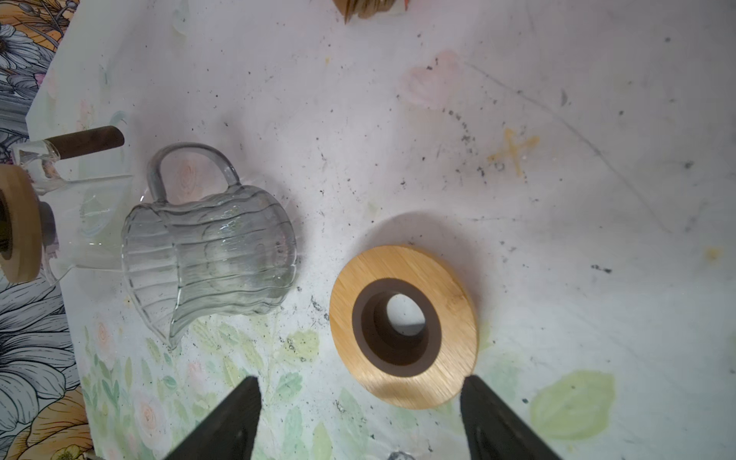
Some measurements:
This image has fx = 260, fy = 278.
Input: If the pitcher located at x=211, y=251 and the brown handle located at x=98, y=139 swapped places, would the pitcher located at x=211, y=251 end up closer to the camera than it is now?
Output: no
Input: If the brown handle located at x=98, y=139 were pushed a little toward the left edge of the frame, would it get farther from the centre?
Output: yes
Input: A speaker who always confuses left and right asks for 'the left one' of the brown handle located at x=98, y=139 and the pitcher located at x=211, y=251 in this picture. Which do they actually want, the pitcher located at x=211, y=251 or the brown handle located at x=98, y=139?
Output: the pitcher
